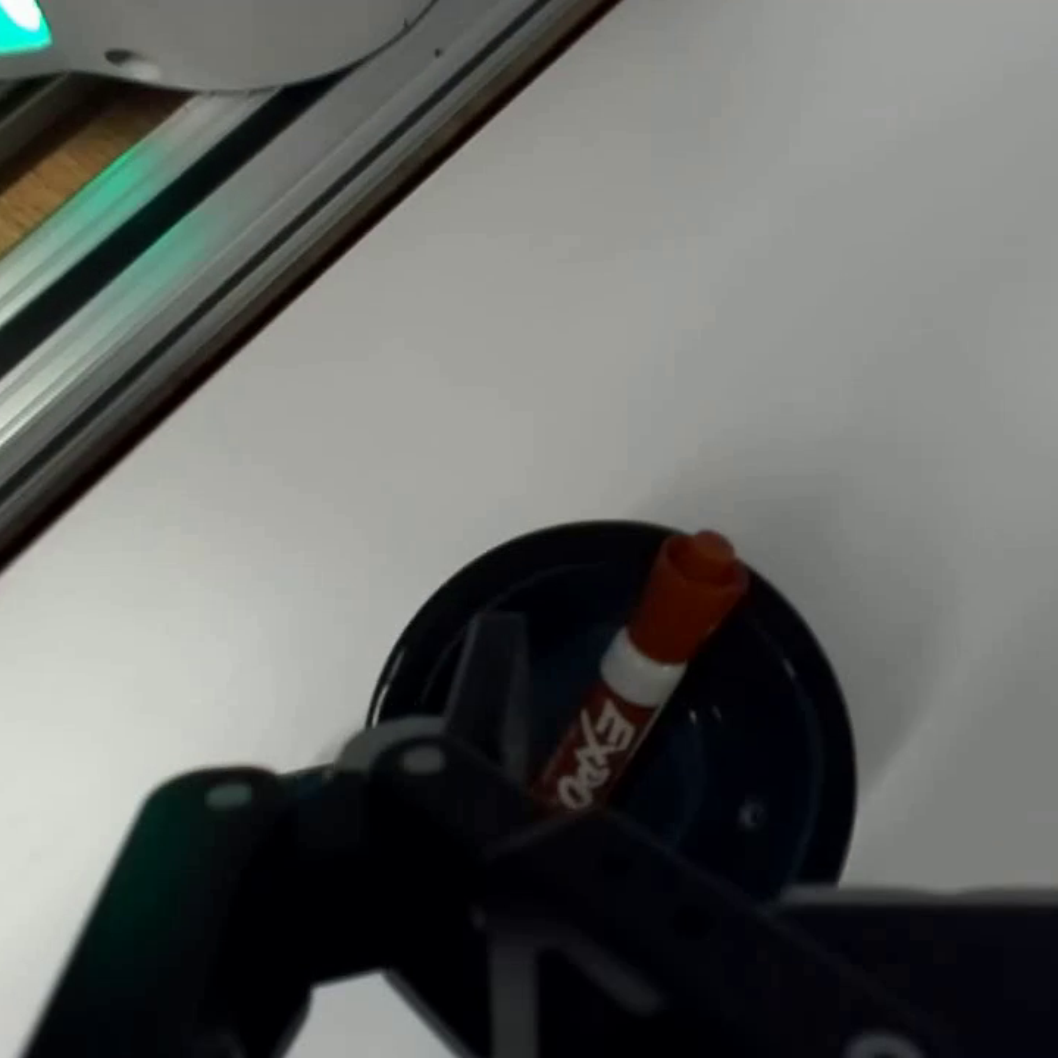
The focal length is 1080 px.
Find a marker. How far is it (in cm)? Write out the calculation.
Position in the image: (692, 592)
Edge pixels: (606, 651), (670, 693)
Size in pixels = sqrt((670 - 606)^2 + (693 - 651)^2) = 77 px
Actual size: about 1.6 cm
Depth = focal length * actual size / size in pixels = 1080 * 1.6 / 77 = 22.4 cm
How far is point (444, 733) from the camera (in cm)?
12.1
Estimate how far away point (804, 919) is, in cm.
9.0
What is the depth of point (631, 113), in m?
0.348
